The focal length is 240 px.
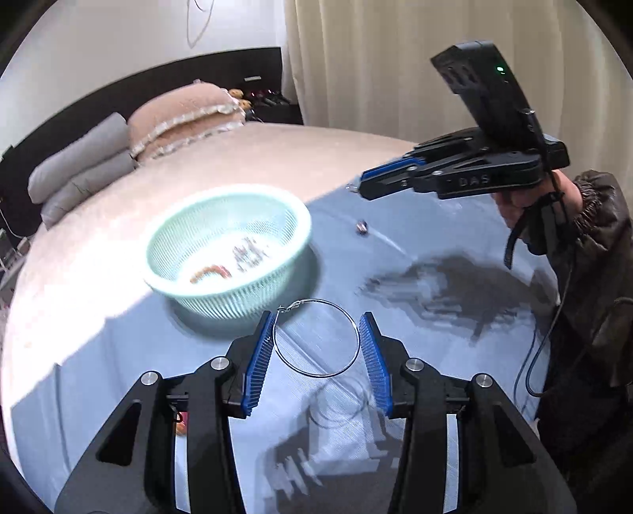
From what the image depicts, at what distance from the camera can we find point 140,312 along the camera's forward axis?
25.1cm

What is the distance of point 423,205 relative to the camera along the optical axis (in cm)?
39.7

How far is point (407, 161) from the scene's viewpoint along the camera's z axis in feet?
0.56

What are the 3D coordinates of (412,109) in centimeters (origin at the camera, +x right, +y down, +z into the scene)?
(49.8, -76.6, 101.7)

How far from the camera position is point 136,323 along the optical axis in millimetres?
238

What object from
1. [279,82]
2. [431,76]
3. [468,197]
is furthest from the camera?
[279,82]

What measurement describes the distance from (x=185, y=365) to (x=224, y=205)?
0.23 meters

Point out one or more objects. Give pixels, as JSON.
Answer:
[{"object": "hoop", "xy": [317, 338]}]

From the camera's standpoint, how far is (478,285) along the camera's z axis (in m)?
0.26

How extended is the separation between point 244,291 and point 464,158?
20.0 centimetres

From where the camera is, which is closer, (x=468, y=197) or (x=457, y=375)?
(x=457, y=375)

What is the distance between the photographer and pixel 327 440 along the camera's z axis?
153mm

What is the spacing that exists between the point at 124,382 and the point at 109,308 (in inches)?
5.52

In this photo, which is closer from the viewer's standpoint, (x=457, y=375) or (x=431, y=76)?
(x=457, y=375)

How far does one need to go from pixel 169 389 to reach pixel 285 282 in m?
0.20

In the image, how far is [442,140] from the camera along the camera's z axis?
0.584 feet

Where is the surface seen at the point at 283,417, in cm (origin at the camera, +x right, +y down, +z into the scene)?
(-2.7, 13.4, 17.0)

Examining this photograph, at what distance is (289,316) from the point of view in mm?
249
